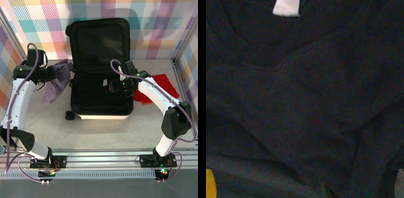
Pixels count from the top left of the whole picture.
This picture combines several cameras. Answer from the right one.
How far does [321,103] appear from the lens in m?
0.178

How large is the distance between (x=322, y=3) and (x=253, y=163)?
0.538 ft

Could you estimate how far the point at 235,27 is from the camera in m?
0.224

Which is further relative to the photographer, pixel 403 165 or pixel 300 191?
pixel 300 191

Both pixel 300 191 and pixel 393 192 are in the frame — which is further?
pixel 300 191

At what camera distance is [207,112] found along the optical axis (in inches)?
9.45

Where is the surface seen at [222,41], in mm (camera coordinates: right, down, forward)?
(-81, -57, 225)

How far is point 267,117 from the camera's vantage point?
0.683ft

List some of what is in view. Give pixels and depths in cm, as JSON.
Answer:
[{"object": "black T-shirt", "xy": [294, 82], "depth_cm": 17.9}]

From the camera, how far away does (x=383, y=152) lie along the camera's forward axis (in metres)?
0.171

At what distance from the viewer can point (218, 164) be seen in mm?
239

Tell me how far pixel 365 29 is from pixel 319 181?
139 millimetres

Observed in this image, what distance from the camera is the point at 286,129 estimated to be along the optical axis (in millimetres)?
196

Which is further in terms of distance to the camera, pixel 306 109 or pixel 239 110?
pixel 239 110

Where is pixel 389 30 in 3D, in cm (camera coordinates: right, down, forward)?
(6.0, -4.9, 16.2)

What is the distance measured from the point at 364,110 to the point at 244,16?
14.7 centimetres

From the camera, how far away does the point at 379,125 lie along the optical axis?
175 millimetres

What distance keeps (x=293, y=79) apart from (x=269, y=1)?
0.095 metres
